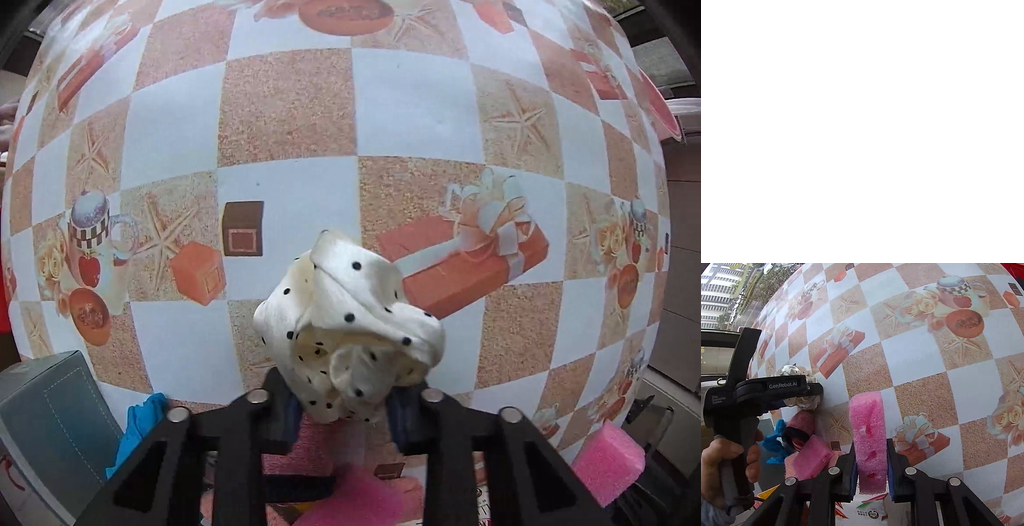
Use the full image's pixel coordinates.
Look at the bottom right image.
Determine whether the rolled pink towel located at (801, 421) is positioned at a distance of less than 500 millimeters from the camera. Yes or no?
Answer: Yes
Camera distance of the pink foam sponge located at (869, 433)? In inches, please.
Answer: Approximately 3.2 inches.
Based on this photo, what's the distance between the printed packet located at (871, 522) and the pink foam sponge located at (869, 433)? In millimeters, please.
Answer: About 128 millimeters apart.
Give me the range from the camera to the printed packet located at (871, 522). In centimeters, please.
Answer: Around 11.7 centimeters.
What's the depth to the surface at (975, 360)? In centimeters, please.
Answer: Somewhere near 12.3 centimeters.
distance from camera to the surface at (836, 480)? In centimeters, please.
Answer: It's about 7.1 centimeters away.
